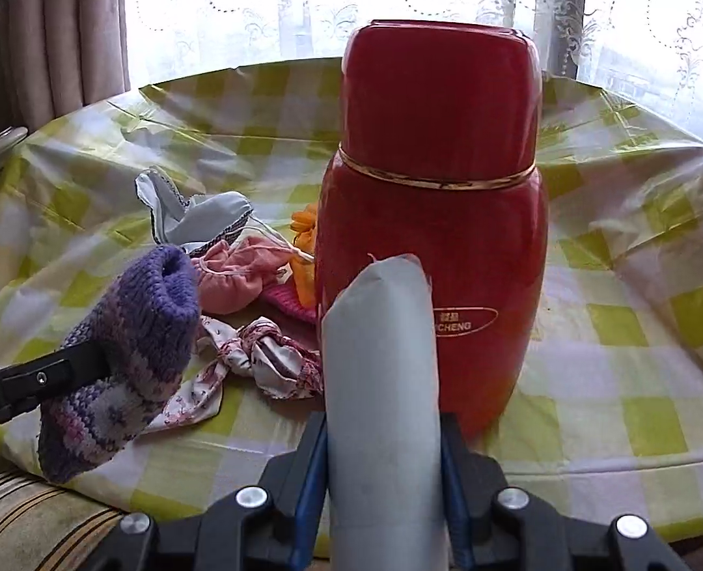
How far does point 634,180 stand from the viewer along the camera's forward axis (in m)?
0.355

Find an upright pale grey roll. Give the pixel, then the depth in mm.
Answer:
(379, 368), 104 mm

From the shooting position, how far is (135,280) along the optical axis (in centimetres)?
15.1

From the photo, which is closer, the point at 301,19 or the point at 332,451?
the point at 332,451

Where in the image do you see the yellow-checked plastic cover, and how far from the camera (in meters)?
(640, 329), 0.304 meters

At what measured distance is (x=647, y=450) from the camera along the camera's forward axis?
0.210 meters

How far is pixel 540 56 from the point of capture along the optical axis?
550 millimetres

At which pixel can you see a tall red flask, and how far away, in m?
[431, 205], 0.152 m

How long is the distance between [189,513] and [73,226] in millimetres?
428

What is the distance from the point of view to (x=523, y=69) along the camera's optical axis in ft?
0.424

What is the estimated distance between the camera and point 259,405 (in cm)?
27.3

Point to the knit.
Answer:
(145,329)

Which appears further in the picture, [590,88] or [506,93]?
[590,88]

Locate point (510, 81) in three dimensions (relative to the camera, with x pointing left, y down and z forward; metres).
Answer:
(-0.058, -0.079, 0.130)

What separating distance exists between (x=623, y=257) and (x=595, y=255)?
1.41 inches

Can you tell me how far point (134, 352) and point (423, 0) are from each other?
669mm

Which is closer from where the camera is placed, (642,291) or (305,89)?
(642,291)

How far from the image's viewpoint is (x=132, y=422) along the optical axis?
0.484 feet

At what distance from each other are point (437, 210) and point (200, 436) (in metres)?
0.218

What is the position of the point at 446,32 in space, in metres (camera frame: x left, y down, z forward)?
(-0.032, -0.093, 0.123)

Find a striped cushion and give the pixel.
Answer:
(41, 530)

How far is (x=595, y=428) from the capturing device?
23.3 centimetres
